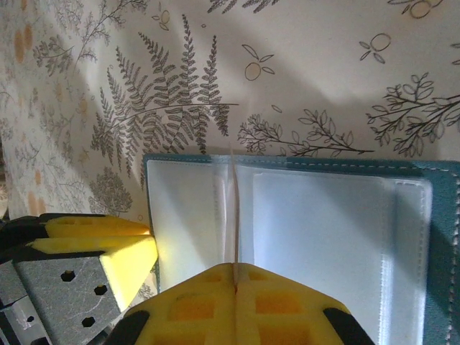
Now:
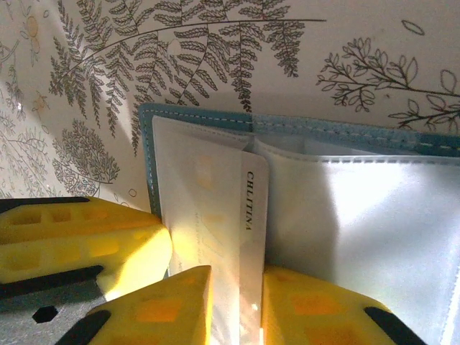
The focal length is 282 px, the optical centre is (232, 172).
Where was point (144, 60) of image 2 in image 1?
[148, 126]
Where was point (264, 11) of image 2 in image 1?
[209, 99]
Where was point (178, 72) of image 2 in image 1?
[167, 134]
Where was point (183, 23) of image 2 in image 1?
[169, 105]
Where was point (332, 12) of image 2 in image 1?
[241, 100]
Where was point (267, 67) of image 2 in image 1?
[213, 131]
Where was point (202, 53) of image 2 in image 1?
[179, 122]
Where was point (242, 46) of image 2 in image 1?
[200, 118]
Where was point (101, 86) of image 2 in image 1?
[123, 143]
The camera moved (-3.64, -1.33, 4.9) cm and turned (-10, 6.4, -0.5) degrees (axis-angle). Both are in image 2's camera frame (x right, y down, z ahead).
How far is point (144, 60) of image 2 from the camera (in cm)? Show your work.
In image 1: (148, 126)
Lens distortion: small
With the camera's turn undone = (148, 126) rotated by (10, -6.4, 0.5) degrees = (108, 69)
Disparity in x = 108 - 144 = -36 px
Pixels from centre = 108 - 232 = -124 px
Depth = (focal length * move right - pixels from centre * move ahead) / disparity = (282 * (-3.64) - (-124) * 4.9) / (-36) = (-1026.48 - (-607.6)) / (-36) = -418.88 / (-36) = 11.6 cm
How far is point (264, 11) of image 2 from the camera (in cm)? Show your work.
In image 1: (209, 99)
Lens distortion: small
With the camera's turn undone = (209, 99) rotated by (10, -6.4, 0.5) degrees = (175, 41)
Disparity in x = 175 - 264 = -89 px
Pixels from centre = 175 - 232 = -57 px
Depth = (focal length * move right - pixels from centre * move ahead) / disparity = (282 * (-3.64) - (-57) * 4.9) / (-89) = (-1026.48 - (-279.3)) / (-89) = -747.18 / (-89) = 8.4 cm
